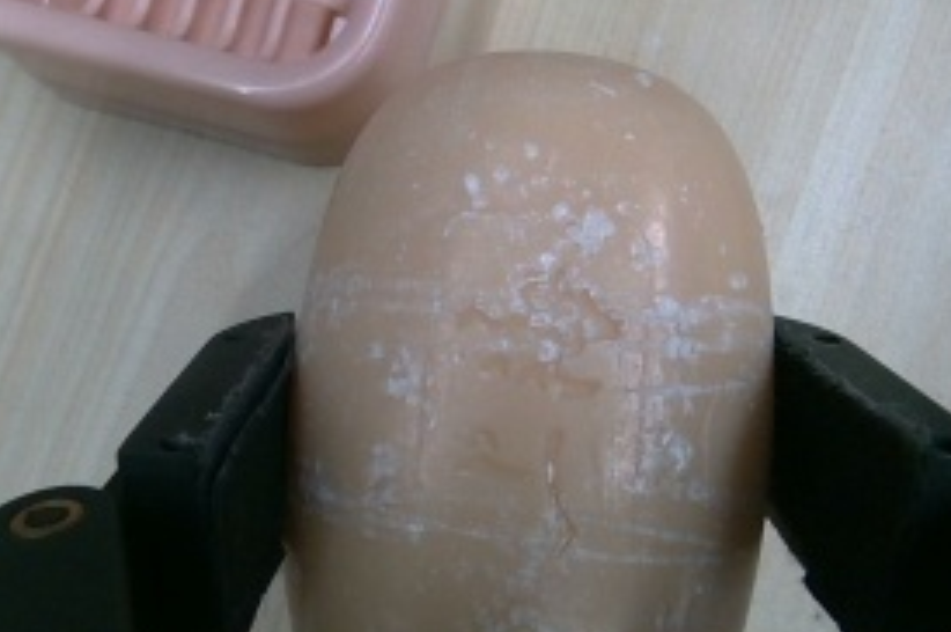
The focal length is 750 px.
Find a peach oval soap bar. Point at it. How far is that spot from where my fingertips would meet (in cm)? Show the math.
Where the fingertips would meet: at (523, 362), depth ≈ 11.2 cm
Peach oval soap bar: at (532, 408), depth ≈ 7.2 cm
Ahead = object depth − fingertip depth = 7.2 − 11.2 = -4.0 cm
Right of the fingertips ≈ -0.3 cm
Down from the fingertips ≈ 0.2 cm
Distance = √(ahead² + right² + down²) = √((-4.0)² + (-0.3)² + 0.2²) = 4.0 cm
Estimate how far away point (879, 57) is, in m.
0.153
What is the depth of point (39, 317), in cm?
15.5
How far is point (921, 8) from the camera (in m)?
0.153
